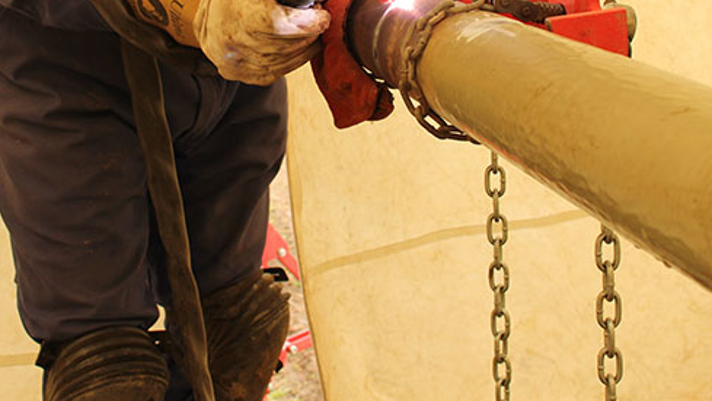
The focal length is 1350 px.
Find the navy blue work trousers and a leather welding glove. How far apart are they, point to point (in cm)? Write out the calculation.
Navy blue work trousers: at (105, 174), depth ≈ 148.5 cm
Leather welding glove: at (255, 25), depth ≈ 121.1 cm
Gap across the image ≈ 24.3 cm
Depth gap = 148.5 − 121.1 = 27.4 cm
Total distance = √(gap across the image² + depth gap²) = √(24.3² + 27.4²) = 36.6 cm
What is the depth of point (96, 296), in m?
1.47
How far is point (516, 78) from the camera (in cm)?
95.1
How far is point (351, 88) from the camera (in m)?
1.25
